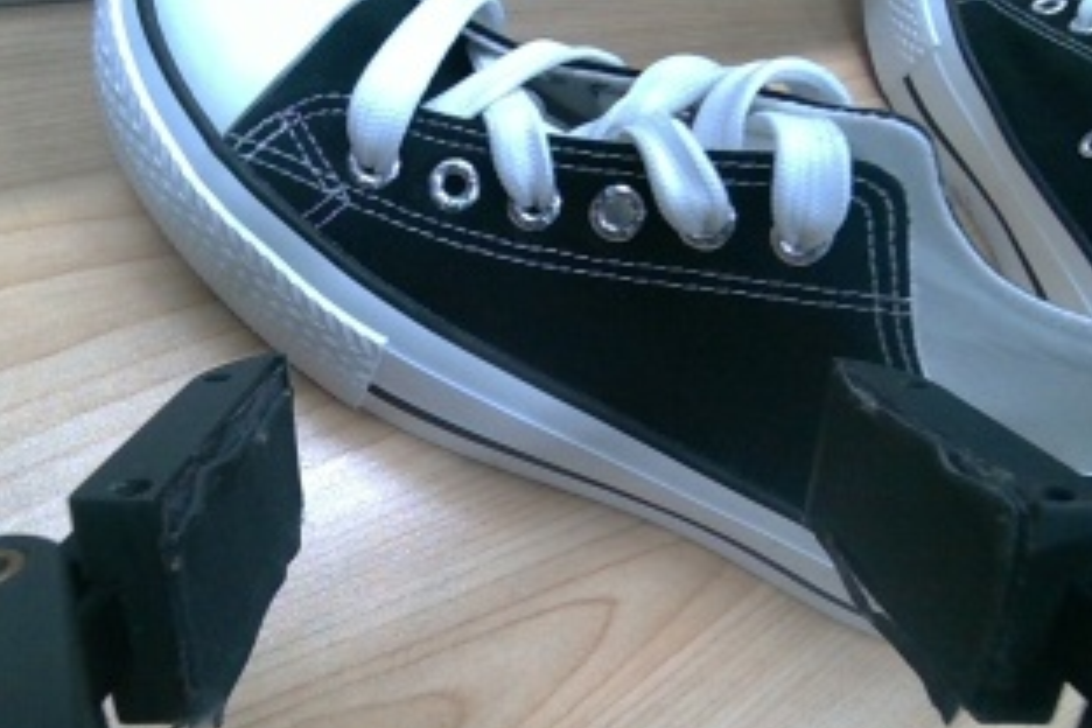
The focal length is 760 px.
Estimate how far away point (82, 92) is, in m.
0.182
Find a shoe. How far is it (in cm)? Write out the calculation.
Location: (568, 271)
Endpoints: (570, 489), (755, 65)
Size in the image = sqrt((755 - 570)^2 + (489 - 65)^2) = 463 px
Actual size: about 9.1 cm
Distance from the camera = focal length * actual size / size in the image = 760 * 9.1 / 463 = 14.9 cm
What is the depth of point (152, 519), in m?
0.069
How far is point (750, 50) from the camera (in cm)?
28.4
